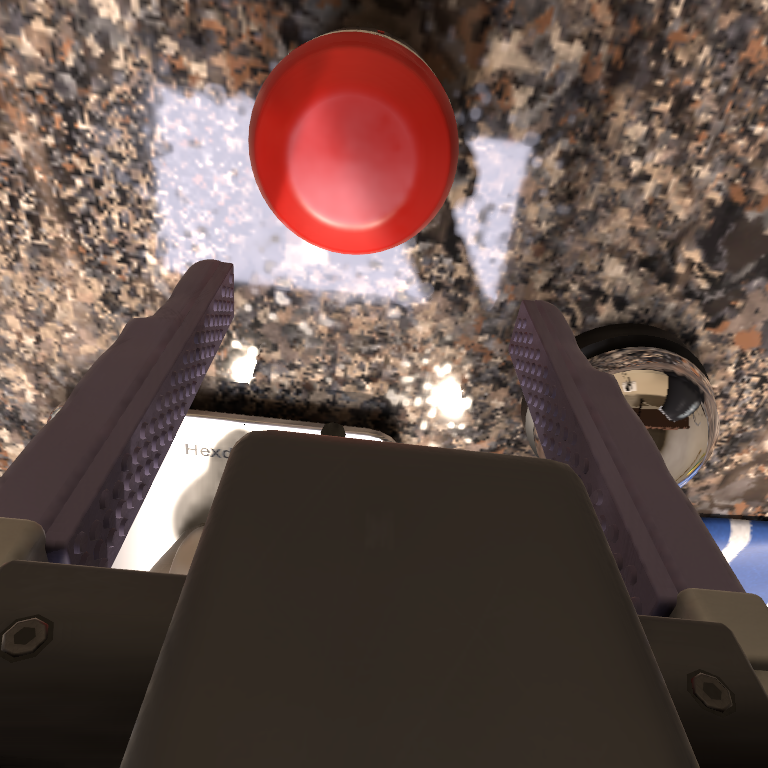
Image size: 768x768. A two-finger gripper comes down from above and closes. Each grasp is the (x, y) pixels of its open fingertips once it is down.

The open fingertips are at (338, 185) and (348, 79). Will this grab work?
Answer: No

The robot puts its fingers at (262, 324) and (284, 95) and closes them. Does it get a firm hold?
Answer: No

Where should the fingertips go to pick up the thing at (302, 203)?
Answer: [[225, 101], [480, 170]]

